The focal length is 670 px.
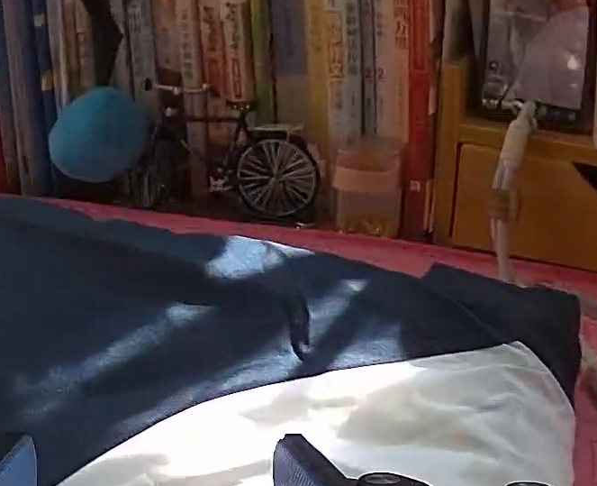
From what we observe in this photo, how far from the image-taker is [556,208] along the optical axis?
0.422 meters

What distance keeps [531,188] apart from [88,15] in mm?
358

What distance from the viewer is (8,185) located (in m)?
0.546

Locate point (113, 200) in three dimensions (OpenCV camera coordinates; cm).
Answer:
(-14.7, -3.5, 52.5)

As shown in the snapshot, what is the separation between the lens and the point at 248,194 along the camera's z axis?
504 millimetres

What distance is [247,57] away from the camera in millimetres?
485

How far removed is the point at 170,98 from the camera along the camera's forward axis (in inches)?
20.07

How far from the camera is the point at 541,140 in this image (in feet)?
1.343

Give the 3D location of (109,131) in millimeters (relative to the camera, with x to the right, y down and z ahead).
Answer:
(-141, -86, 493)

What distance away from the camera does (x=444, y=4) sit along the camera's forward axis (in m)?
0.408

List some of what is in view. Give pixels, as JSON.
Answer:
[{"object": "white panel", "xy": [322, 441]}]

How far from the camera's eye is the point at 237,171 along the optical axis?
506mm
